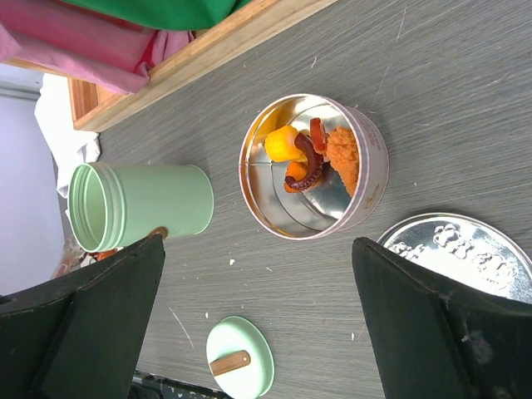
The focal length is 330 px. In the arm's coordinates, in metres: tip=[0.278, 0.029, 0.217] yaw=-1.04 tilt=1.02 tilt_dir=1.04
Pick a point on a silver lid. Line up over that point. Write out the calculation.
Silver lid: at (455, 245)
Spot straight below the gripper: (394, 216)
Offset right in the image ≈ 0.050 m
Offset up in the image ≈ -0.023 m
Image right, in the arm's axes = (cos(yaw), sin(yaw)) = (cos(-1.04), sin(-1.04)) = (0.506, -0.862)
Image up, in the arm's axes = (-sin(yaw), cos(yaw)) = (0.862, 0.506)
Move = offset right × image right + offset up × image up = 0.050 × (0.506, -0.862) + (-0.023) × (0.862, 0.506) = (0.005, -0.055) m
New position = tip + move = (0.278, 0.029) + (0.005, -0.055) = (0.283, -0.026) m
Length of the move = √(0.005² + (-0.055)²) = 0.055 m
Already lined up (within 0.02 m)? 0.055 ≥ 0.02, so no
